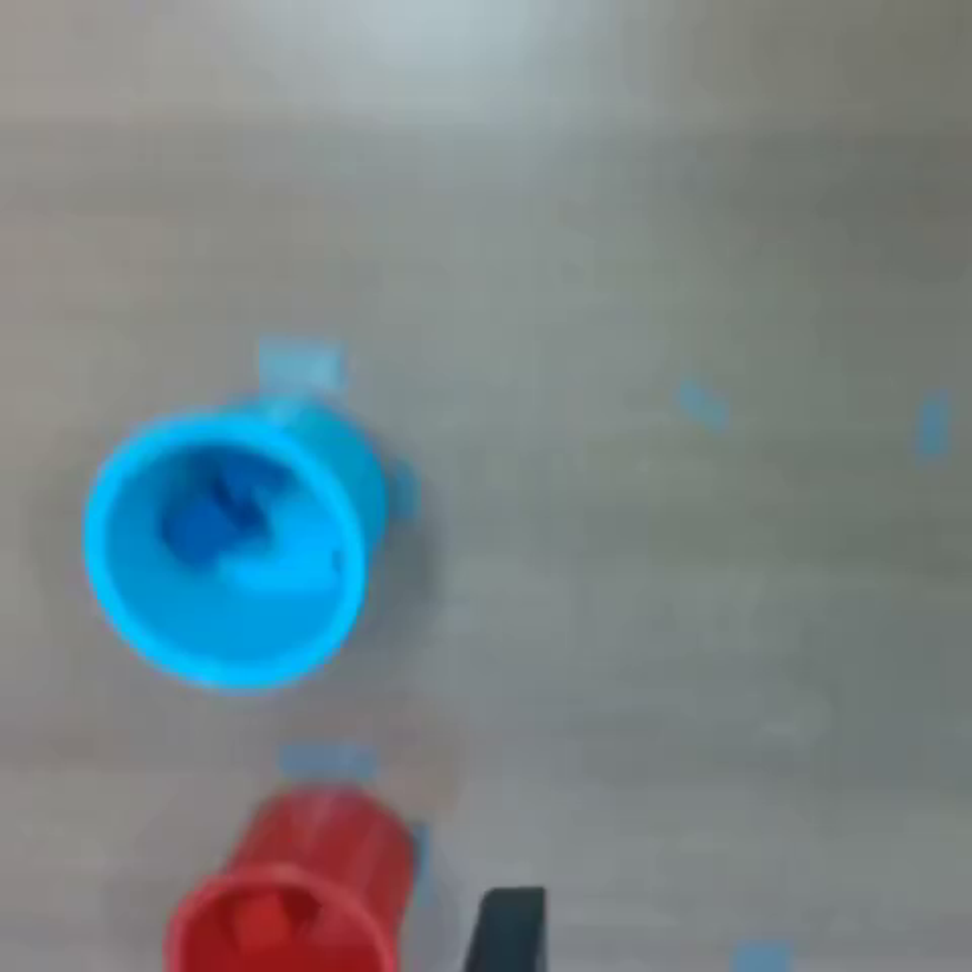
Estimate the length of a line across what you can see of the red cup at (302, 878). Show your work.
Actual size ≈ 9.3 cm
Endpoints: (207, 878), (412, 878)
Apparent size = 412 - 207 = 205 px
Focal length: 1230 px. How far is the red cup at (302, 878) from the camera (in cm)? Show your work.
Distance from the camera = focal length × actual size / apparent size = 1230 × 9.3 / 205 = 55.8 cm
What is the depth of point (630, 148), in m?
0.463
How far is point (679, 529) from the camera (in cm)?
51.5
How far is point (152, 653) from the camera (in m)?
0.464
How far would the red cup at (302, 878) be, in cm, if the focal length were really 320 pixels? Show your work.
Distance from the camera = focal length × actual size / apparent size = 320 × 9.3 / 205 = 14.5 cm
